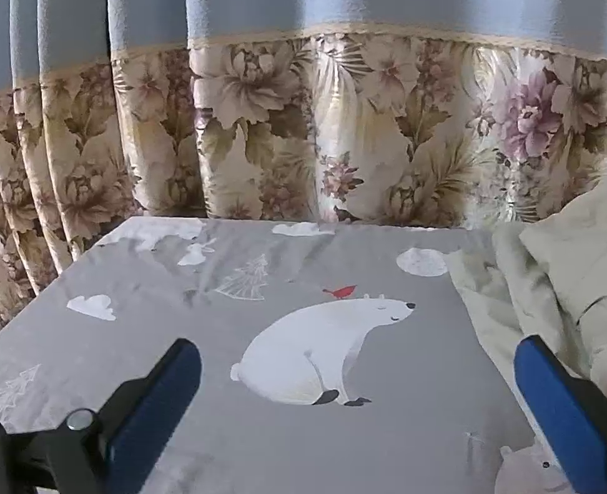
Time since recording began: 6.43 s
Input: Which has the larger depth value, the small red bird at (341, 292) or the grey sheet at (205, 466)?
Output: Between the small red bird at (341, 292) and the grey sheet at (205, 466), the more distant from the lens is the small red bird.
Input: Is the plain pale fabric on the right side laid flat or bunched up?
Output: It is bunched up.
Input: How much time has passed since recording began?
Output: 6.43 seconds
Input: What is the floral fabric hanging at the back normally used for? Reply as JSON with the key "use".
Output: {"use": "covering a window to block light and give privacy"}
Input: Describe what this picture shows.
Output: A gripper with two blue-padded fingers is in front of a grey sheet printed with a white bear, with a pale bunched fabric on the right and floral curtains with a blue top behind.
